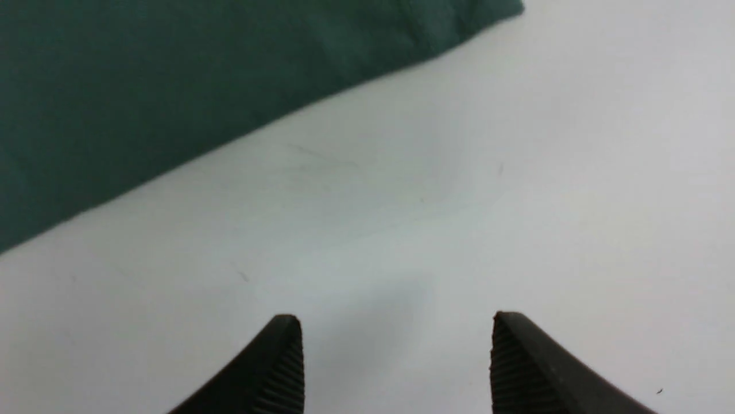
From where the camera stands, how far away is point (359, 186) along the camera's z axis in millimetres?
154

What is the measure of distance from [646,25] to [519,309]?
0.09 metres

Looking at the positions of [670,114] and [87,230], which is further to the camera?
[87,230]

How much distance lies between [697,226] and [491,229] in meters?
0.06

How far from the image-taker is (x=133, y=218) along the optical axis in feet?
0.55

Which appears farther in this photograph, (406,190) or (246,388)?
(406,190)

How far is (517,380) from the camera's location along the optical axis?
0.10 meters

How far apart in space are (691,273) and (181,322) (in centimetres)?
16.9

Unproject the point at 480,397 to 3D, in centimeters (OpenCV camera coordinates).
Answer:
(3.7, 6.6, 19.0)

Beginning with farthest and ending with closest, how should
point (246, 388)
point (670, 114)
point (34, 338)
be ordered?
point (34, 338), point (670, 114), point (246, 388)

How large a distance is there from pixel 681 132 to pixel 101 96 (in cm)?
15.9

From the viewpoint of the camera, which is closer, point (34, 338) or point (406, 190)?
point (406, 190)

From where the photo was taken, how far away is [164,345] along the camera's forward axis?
0.19m

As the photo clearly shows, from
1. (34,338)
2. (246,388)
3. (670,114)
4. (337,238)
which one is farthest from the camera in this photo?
(34,338)

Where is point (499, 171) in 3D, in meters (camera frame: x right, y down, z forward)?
(0.034, -0.013, 0.148)

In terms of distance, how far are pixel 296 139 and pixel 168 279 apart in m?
0.07

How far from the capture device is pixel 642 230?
0.15 m

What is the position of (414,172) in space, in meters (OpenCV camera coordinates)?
(0.010, -0.013, 0.151)

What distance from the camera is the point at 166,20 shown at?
13.6 cm

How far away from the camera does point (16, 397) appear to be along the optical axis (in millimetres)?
215

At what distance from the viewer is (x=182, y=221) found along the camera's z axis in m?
0.17

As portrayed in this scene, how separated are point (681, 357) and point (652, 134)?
8.1 centimetres

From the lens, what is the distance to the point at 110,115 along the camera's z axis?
0.15 m
